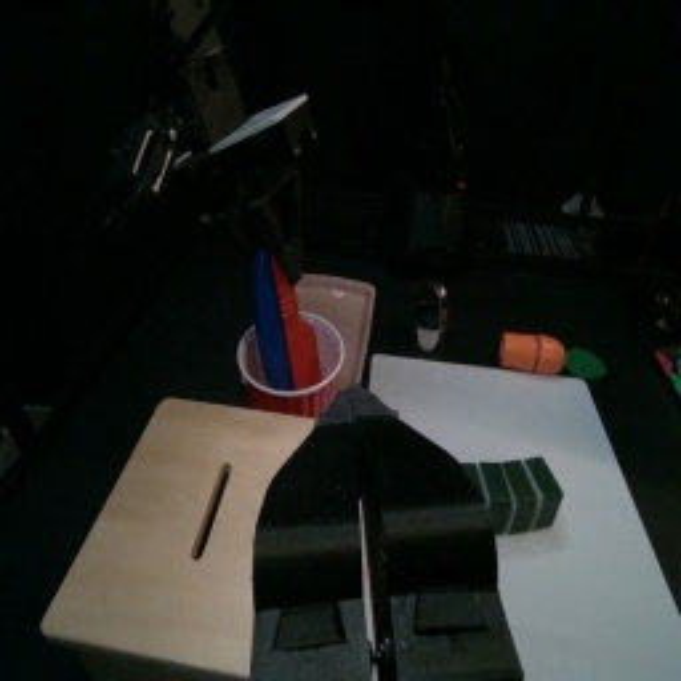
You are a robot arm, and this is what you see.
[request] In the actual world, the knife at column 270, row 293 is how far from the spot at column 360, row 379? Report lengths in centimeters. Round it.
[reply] 27 cm or so.
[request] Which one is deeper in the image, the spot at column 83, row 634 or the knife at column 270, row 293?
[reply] Probably the knife at column 270, row 293.
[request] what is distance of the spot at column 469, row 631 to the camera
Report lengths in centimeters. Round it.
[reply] 7 cm, roughly.
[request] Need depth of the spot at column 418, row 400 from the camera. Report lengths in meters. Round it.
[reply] About 0.63 m from the camera.
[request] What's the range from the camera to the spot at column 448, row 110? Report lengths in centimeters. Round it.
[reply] The depth is 83 cm.
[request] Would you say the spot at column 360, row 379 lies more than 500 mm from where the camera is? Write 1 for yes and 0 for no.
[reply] 1
